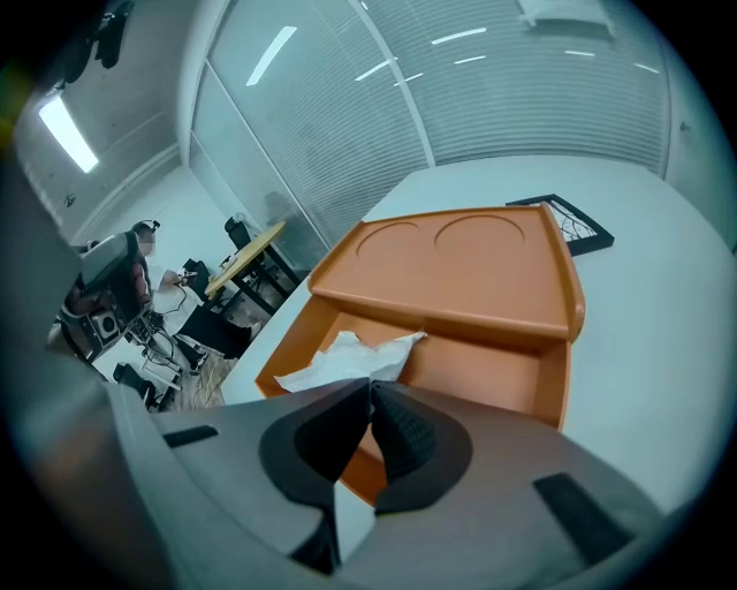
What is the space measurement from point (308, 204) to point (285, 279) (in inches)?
58.51

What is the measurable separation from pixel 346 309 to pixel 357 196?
1.020 m

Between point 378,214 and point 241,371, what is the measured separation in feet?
1.651

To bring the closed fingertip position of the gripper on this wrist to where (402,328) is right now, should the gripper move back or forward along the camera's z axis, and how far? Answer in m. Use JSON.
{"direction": "forward", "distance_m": 0.080}

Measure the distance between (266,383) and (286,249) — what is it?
92.44 inches

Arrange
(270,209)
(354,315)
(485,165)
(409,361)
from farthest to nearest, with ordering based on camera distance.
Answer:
(270,209) → (485,165) → (354,315) → (409,361)

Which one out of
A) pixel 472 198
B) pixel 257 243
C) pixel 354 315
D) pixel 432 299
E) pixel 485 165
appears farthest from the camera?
pixel 257 243

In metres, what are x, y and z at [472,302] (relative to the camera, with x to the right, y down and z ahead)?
(0.068, 0.006, 0.105)

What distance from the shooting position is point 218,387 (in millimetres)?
1507

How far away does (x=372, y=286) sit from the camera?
0.161 m

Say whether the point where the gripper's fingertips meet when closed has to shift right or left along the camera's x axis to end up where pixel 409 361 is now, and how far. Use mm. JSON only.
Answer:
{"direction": "right", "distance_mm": 46}

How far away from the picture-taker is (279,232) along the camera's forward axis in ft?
4.121

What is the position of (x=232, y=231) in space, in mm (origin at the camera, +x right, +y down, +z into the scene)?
(-2166, -991, 2260)

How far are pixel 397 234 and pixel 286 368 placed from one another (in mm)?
210

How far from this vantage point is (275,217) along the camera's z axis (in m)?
1.668

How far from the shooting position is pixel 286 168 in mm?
1068

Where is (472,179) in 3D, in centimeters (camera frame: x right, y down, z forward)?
(29.2, -32.3, 39.8)

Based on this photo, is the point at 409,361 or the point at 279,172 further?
the point at 279,172

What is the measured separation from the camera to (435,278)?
0.134 meters

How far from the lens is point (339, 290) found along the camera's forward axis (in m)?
0.178

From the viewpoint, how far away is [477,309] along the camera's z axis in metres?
0.100

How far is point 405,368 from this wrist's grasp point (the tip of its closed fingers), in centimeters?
6.9

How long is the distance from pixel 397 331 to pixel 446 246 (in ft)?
0.334

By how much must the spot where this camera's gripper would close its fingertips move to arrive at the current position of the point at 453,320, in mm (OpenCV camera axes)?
(63, -35, 3)

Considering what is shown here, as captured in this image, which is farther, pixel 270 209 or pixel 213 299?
pixel 213 299

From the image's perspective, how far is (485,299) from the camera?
0.102m

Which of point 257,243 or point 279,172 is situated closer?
point 279,172
